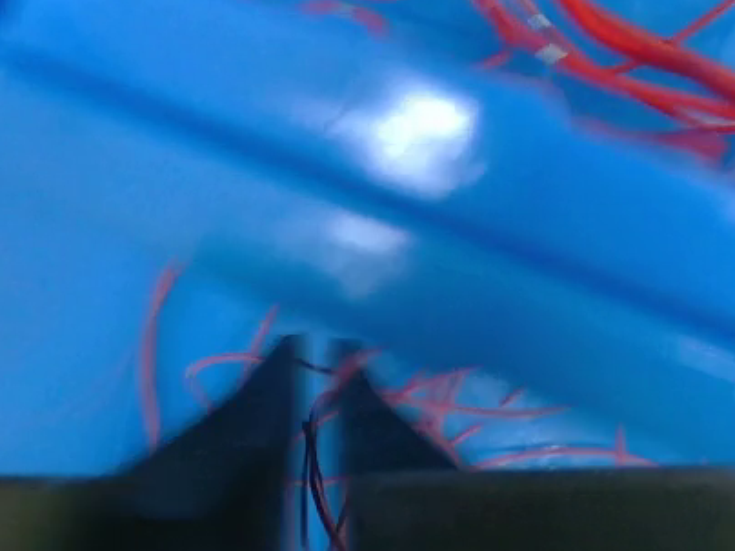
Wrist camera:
> Which way must you shift to be aligned with the blue bin at [33, 106]: left or right?
left
> Please tell me the depth of the blue bin at [33, 106] as seen from the camera. Roughly is fine. Spell it out.
sixty-three millimetres
